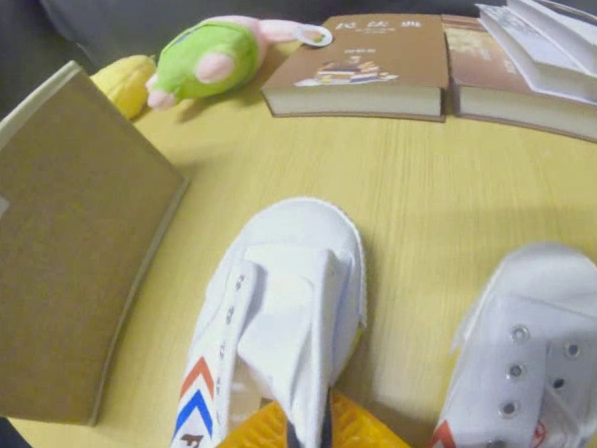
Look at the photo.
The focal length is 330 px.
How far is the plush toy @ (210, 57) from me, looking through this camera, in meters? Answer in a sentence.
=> The range from the camera to the plush toy @ (210, 57) is 0.30m.
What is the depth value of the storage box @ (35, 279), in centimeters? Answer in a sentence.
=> Seen from the camera, the storage box @ (35, 279) lies at a depth of 16cm.
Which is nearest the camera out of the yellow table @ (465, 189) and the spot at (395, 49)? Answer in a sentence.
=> Between the yellow table @ (465, 189) and the spot at (395, 49), the one closer to the camera is the yellow table @ (465, 189).
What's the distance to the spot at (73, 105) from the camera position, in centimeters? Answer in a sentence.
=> Seen from the camera, the spot at (73, 105) lies at a depth of 18cm.
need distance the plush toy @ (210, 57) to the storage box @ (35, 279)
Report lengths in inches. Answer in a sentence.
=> The distance separating the plush toy @ (210, 57) and the storage box @ (35, 279) is roughly 11in.
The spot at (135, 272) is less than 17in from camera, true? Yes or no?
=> Yes.
